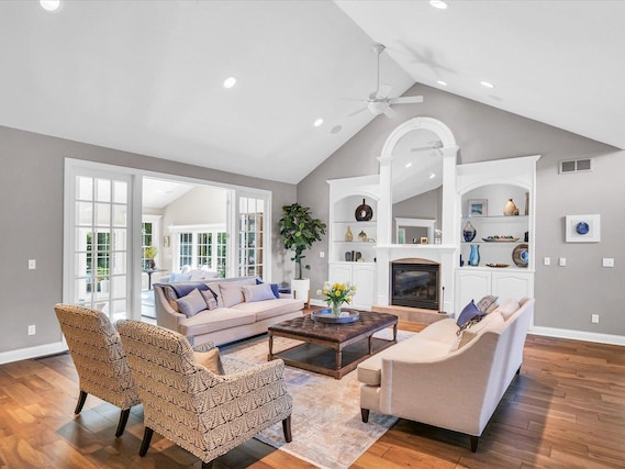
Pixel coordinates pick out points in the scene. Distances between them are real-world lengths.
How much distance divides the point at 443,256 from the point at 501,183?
1492 mm

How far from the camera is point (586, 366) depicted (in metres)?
4.17

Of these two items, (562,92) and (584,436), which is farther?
(562,92)

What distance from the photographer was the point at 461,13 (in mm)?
3212

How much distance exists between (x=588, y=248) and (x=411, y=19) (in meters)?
4.00

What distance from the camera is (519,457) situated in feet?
7.98

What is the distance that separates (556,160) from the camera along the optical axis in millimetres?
5491

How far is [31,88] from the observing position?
13.1ft

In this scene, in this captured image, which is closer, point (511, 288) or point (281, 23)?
point (281, 23)

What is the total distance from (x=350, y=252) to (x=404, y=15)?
4.90 meters

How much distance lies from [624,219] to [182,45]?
5.98 metres

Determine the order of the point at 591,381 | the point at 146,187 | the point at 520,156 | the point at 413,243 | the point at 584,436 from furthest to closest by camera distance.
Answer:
the point at 146,187, the point at 413,243, the point at 520,156, the point at 591,381, the point at 584,436

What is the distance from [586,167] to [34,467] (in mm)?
6728

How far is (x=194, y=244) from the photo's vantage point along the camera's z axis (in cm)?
996

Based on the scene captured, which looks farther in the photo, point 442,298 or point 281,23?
point 442,298

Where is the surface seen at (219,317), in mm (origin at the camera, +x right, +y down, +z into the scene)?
(-1165, 1043, 4711)

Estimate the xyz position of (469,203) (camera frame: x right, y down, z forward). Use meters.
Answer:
(2.71, -0.53, 6.46)

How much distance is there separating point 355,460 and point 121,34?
426cm

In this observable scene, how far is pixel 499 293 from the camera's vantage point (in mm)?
5911

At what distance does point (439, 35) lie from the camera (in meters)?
3.95

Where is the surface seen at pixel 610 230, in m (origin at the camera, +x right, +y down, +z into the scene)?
(4.08, -0.06, 5.11)

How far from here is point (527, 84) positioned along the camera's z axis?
167 inches

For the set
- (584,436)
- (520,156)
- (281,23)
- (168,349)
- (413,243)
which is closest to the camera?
(168,349)
